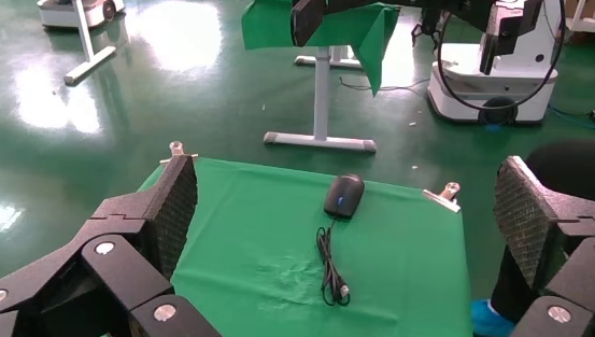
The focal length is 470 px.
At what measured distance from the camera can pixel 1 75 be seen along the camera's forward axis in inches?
113.92

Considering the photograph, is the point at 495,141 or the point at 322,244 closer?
the point at 322,244

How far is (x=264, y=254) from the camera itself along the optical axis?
0.759 meters

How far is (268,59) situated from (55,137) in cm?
142.5

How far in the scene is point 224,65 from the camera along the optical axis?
3103mm

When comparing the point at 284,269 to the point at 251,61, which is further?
the point at 251,61

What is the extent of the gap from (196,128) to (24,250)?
98.7 cm

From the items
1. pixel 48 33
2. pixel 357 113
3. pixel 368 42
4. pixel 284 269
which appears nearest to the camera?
pixel 284 269

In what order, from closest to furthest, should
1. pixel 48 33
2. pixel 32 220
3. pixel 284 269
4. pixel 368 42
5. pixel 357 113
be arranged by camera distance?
pixel 284 269 < pixel 368 42 < pixel 32 220 < pixel 357 113 < pixel 48 33

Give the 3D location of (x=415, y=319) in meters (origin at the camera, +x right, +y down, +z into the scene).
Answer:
(0.169, 0.214, 0.668)

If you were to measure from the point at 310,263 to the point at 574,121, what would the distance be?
2.334m

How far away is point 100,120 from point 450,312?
2274 millimetres

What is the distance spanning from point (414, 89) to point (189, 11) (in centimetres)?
218.4

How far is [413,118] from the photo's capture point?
98.49 inches

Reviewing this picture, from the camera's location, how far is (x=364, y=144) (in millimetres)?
2212

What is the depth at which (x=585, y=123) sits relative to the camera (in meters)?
2.475

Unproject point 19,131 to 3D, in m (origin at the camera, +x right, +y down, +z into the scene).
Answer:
(-1.399, -0.186, 2.402)

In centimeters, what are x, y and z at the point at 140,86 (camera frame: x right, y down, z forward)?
(-94.0, -49.3, 282.7)

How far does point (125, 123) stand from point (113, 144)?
0.669 ft

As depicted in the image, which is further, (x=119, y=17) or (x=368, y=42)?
(x=119, y=17)

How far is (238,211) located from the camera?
836 millimetres

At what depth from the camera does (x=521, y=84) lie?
228.3cm

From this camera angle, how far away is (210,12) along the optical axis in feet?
12.939
